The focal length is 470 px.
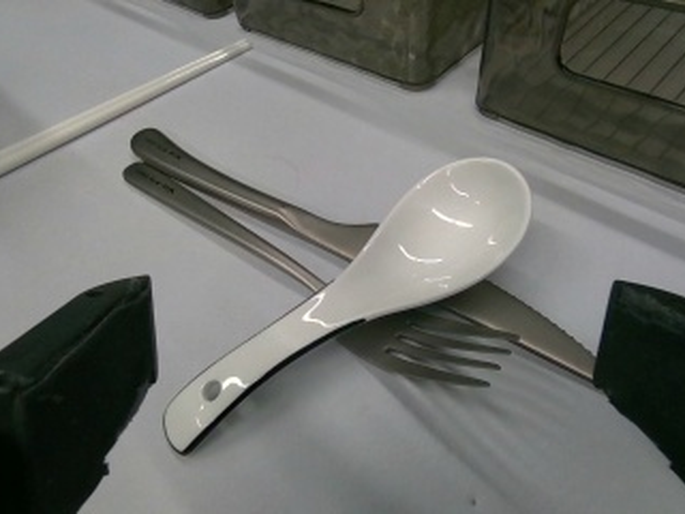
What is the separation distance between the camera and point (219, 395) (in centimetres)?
13.9

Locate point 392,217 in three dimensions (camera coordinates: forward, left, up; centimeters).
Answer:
(15.8, -1.7, 1.3)

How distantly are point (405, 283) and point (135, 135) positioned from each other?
0.169 metres

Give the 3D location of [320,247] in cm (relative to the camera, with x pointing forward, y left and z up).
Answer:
(17.7, 0.9, 0.4)

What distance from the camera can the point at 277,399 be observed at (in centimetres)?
14.2

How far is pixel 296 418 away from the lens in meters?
0.137

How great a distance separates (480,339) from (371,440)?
0.046 m

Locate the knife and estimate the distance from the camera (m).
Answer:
[519, 311], 0.148 m

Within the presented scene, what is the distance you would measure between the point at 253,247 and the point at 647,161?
0.501 feet

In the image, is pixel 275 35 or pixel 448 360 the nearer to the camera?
pixel 448 360

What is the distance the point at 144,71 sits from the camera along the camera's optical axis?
281mm

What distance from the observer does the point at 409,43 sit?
0.711 ft

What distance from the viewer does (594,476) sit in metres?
0.119

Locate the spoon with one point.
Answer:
[442,228]

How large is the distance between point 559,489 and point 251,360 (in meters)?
0.089

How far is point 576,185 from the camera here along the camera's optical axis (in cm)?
18.3

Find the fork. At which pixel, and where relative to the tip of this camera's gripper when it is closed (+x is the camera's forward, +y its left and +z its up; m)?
(431, 350), offset (0.033, -0.022, -0.022)

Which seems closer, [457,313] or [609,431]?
[609,431]

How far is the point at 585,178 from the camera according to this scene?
18.5 cm
